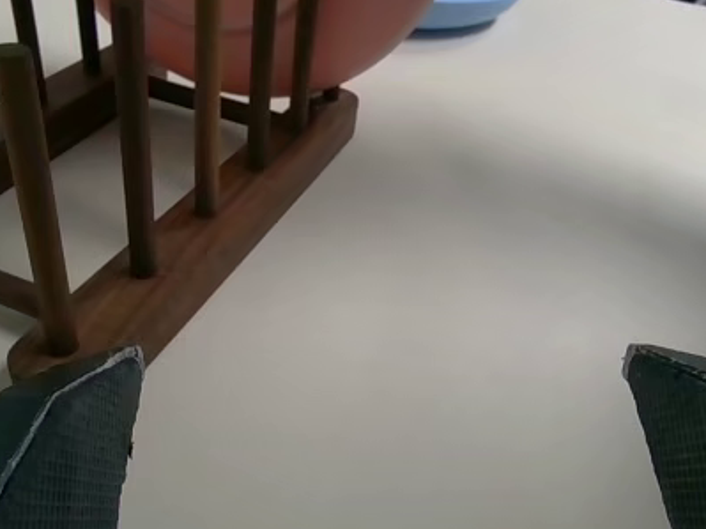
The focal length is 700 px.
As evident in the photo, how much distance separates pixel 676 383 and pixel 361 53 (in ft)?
0.71

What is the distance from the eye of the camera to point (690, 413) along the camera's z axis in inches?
3.38

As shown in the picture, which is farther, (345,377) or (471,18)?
(471,18)

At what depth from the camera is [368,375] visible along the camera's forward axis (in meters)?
0.20

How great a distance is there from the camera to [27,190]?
0.14m

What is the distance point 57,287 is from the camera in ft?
0.51

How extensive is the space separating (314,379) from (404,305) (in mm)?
48

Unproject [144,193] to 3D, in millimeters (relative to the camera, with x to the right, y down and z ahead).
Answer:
(-54, -18, 180)

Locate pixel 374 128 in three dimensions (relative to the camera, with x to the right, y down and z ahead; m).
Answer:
(0.010, -0.064, 0.334)

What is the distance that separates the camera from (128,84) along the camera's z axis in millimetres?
163

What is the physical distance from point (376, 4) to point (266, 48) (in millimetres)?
50

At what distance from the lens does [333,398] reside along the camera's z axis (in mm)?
194

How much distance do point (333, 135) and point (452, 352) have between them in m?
0.12

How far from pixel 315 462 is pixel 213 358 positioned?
0.150 ft

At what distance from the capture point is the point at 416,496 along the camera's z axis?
17.1 cm

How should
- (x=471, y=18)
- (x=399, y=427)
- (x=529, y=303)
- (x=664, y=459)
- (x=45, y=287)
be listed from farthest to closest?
(x=471, y=18), (x=529, y=303), (x=399, y=427), (x=45, y=287), (x=664, y=459)

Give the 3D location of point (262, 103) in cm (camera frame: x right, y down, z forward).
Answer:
(-3.1, -5.4, 24.0)

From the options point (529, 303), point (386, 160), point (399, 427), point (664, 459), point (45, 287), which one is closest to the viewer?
point (664, 459)

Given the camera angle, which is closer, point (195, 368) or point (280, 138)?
point (195, 368)

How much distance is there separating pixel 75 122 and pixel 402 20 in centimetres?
13.7

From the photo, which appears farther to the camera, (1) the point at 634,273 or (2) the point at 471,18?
(2) the point at 471,18

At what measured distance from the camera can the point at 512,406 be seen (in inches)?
7.98

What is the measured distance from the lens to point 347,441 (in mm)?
182
